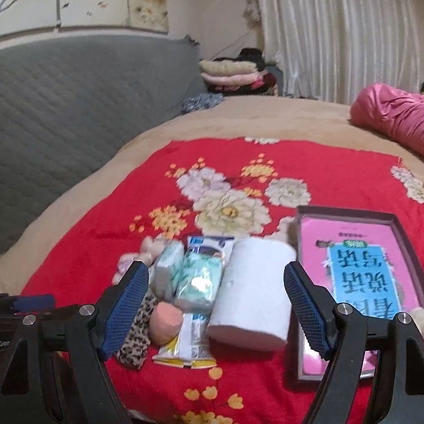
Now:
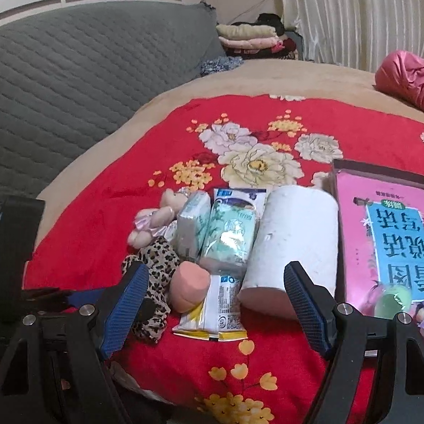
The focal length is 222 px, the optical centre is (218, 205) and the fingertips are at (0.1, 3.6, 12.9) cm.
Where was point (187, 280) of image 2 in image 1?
[163, 318]
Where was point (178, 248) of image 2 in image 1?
[156, 290]
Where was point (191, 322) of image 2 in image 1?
[168, 352]
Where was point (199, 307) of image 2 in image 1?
[174, 340]
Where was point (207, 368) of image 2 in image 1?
[182, 390]
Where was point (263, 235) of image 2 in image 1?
[226, 282]
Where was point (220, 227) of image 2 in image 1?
[191, 273]
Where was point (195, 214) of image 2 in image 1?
[169, 263]
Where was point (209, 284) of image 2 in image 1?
[183, 321]
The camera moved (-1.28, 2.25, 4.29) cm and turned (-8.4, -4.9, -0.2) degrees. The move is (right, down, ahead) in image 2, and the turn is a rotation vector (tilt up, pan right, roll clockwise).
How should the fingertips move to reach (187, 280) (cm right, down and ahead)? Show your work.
In image 1: (163, 318)
Lens distortion: too large to triangulate
Depth by eye: about 20.4 cm
Right of the camera: about -3.0 cm
Down from the camera: about 7.3 cm
Offset = (right, down, depth) - fingertips = (-3.0, 7.3, 20.4) - (0.1, 3.6, 12.9) = (-3.1, 3.7, 7.5) cm
Would closing now pinch that exact spot? no
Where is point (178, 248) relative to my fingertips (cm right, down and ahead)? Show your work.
In image 1: (156, 290)
Lens distortion: too large to triangulate
Depth by eye: about 24.3 cm
Right of the camera = (x - centre x) * depth / focal length = (178 - 218) * 24.3 / 222 = -4.4 cm
Down from the camera = (y - centre y) * depth / focal length = (248 - 205) * 24.3 / 222 = 4.7 cm
Offset = (right, down, depth) - fingertips = (-4.4, 4.7, 24.3) - (0.1, 3.6, 12.9) = (-4.5, 1.1, 11.4) cm
Would closing now pinch that exact spot? no
